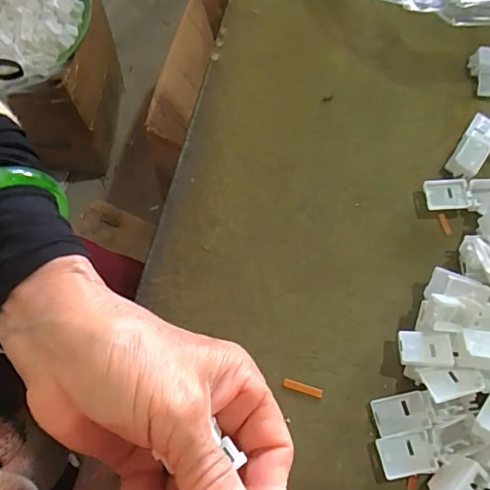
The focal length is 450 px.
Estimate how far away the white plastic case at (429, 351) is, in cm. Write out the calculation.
Endpoints: (398, 348), (452, 351)
Actual size ≈ 3.0 cm
Size in the image = √((452 - 398)² + (351 - 348)²) = 54 px
Depth = focal length × actual size / size in the image = 450 × 3.0 / 54 = 25.0 cm
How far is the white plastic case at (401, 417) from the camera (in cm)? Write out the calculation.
Endpoints: (373, 420), (432, 407)
Actual size ≈ 3.3 cm
Size in the image = √((432 - 373)² + (420 - 407)²) = 60 px
Depth = focal length × actual size / size in the image = 450 × 3.3 / 60 = 24.8 cm
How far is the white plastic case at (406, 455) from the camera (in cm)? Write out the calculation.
Endpoints: (379, 460), (435, 449)
Actual size ≈ 3.0 cm
Size in the image = √((435 - 379)² + (460 - 449)²) = 57 px
Depth = focal length × actual size / size in the image = 450 × 3.0 / 57 = 23.7 cm
